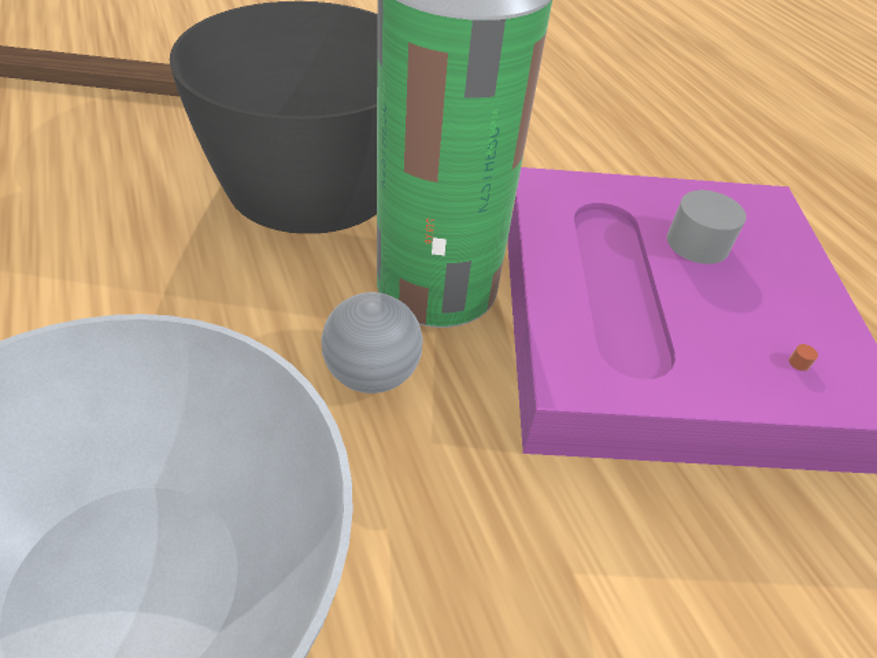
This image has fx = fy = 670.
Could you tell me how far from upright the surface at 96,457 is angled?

Approx. 47°

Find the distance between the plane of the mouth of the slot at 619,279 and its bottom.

Approx. 0.004 m

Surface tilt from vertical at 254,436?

Approx. 41°

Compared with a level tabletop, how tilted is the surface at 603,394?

Approx. 0°

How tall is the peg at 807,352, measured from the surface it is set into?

Approx. 0.006 m

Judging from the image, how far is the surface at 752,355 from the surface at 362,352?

Approx. 0.142 m

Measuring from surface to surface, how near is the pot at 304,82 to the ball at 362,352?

Approx. 0.063 m

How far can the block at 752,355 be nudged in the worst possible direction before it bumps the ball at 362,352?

Approx. 0.039 m

